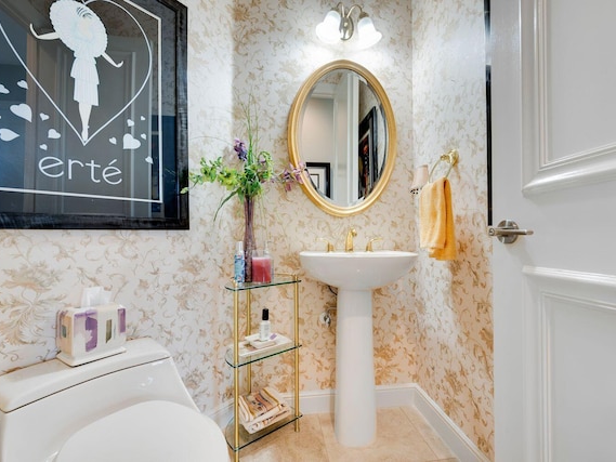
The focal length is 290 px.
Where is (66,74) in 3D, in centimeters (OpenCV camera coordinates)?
(-74, -48, 90)

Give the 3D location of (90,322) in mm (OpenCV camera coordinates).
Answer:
(-634, 269, 855)

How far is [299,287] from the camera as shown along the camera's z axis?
158 cm

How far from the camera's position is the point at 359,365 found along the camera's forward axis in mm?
1324

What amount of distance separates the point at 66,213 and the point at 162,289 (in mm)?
406

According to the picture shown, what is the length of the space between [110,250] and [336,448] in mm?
1249

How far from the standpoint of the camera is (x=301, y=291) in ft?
5.20

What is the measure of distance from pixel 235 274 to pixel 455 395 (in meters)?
1.11

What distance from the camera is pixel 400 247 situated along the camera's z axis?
5.39 feet

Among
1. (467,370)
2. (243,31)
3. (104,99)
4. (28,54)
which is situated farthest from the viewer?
(243,31)

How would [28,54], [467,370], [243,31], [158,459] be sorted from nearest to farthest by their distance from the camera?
[158,459] < [28,54] < [467,370] < [243,31]

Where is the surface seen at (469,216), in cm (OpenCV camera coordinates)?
(66, -6, 118)

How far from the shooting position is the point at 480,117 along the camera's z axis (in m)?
1.10

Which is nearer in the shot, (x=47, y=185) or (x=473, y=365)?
(x=47, y=185)

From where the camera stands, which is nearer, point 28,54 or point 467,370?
point 28,54

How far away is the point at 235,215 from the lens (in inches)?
58.1

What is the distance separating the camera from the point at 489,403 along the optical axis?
104 cm

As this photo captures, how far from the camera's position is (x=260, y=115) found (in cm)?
153

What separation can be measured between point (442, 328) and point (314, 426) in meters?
0.80

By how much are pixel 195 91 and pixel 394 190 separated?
113 cm

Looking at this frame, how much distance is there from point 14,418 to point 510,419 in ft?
3.87

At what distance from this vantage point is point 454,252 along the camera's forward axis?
3.87 ft
